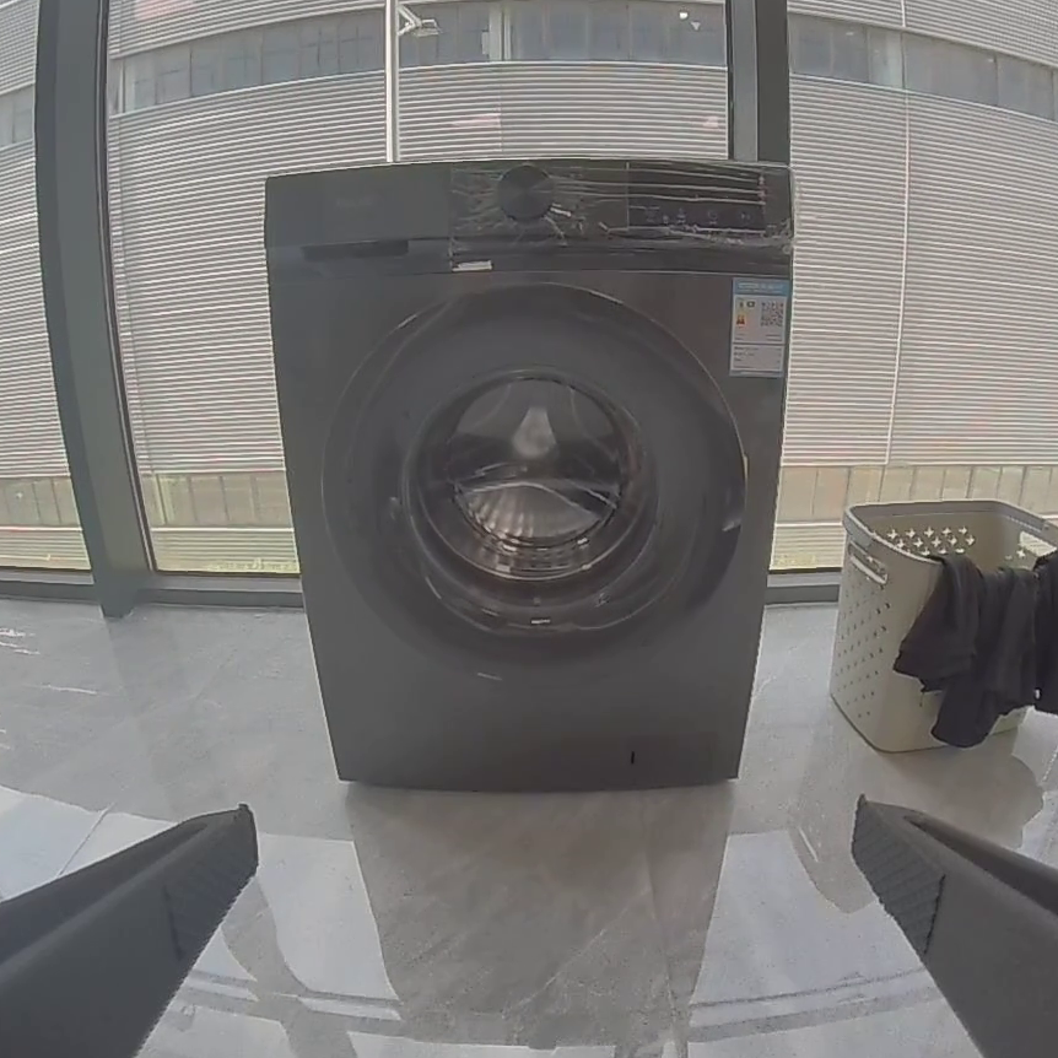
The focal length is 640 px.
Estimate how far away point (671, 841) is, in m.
0.772
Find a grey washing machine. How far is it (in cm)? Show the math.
Location: (529, 361)
Edges: (287, 475), (776, 475)
Apparent span = 776 - 287 = 489 px
True span ≈ 56.9 cm
Distance = focal length · true span / apparent span = 640 · 56.9 / 489 = 74.5 cm
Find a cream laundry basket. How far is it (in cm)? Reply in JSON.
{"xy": [864, 656], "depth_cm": 92.0}
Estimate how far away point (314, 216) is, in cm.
62.5
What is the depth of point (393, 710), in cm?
81.2
